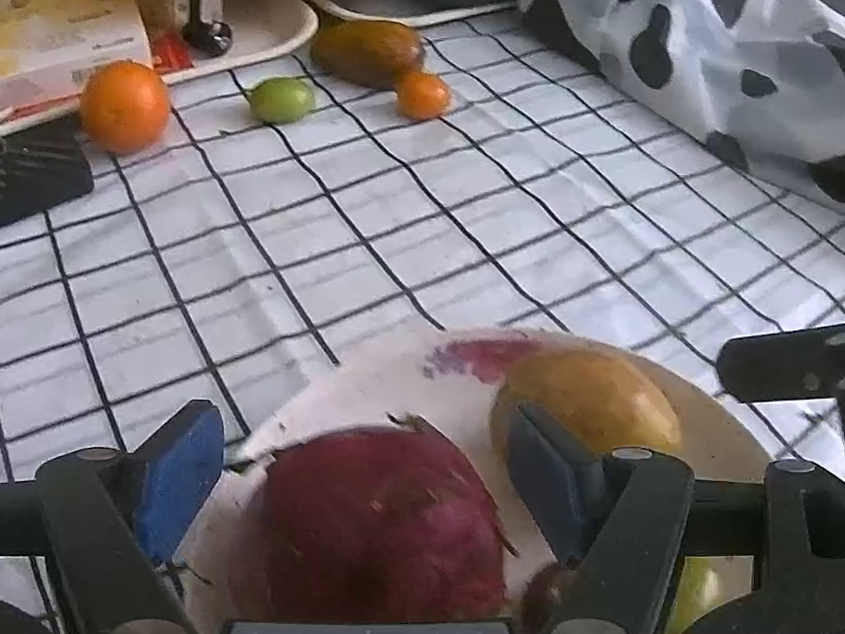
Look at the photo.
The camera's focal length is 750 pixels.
Say someone nudges the tray located at (x=269, y=20) straight away from the middle of the picture. Would it slide left or right?
=> left
Suppose the picture is shown in a mirror. Does the tray located at (x=269, y=20) then appear on the left?
=> no
